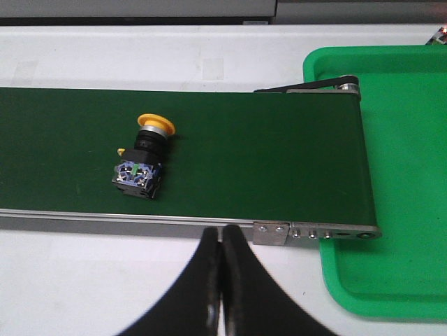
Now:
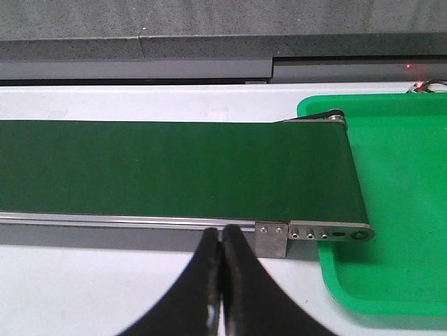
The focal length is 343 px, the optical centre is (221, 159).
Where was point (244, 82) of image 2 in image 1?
[241, 23]
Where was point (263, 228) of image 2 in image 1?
[262, 227]
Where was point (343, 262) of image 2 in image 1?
[344, 251]
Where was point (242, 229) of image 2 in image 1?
[240, 226]
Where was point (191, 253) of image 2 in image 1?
[185, 239]
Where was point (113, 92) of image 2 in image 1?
[89, 36]
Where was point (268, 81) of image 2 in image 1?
[270, 21]
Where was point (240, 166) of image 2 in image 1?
[238, 152]
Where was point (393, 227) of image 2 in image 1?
[399, 212]
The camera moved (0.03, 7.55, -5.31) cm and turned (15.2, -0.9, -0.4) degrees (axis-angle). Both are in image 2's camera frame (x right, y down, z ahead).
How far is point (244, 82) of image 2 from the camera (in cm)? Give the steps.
In image 1: (241, 23)
Lens distortion: small
Without the rotation = (241, 23) rotated by (-15.2, 0.9, 0.4) degrees = (246, 120)
Disparity in y = 120 - 82 = 38 px
Pixels from centre = 120 - 159 = -39 px
Depth = (focal length * move down - pixels from centre * move ahead) / disparity = (343 * 7.55 - (-39) * (-5.31)) / 38 = (2589.65 - 207.09) / 38 = 2382.56 / 38 = 62.7 cm
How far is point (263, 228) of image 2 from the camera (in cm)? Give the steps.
In image 1: (262, 227)
Lens distortion: small
Without the rotation = (262, 227) rotated by (-15.2, 0.9, 0.4) degrees = (271, 330)
Disparity in y = 330 - 228 = 102 px
Pixels from centre = 330 - 159 = 171 px
Depth = (focal length * move down - pixels from centre * move ahead) / disparity = (343 * 7.55 - 171 * (-5.31)) / 102 = (2589.65 - (-908.01)) / 102 = 3497.66 / 102 = 34.3 cm
